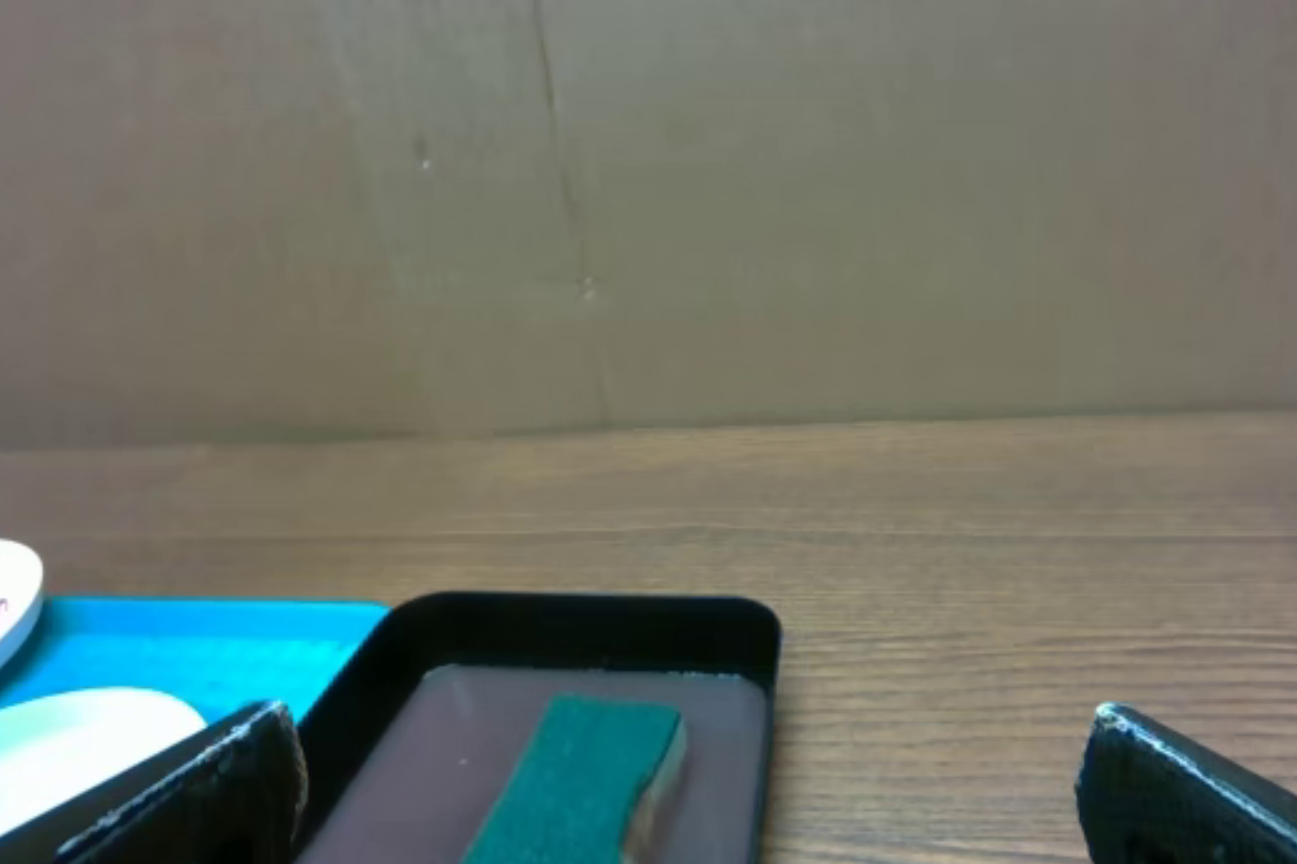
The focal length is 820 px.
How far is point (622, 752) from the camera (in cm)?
30.1
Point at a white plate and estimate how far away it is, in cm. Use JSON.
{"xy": [1, 767], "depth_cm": 36.1}
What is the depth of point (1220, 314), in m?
0.541
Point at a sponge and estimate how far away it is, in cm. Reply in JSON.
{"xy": [562, 840], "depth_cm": 26.9}
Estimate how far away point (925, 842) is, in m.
0.288
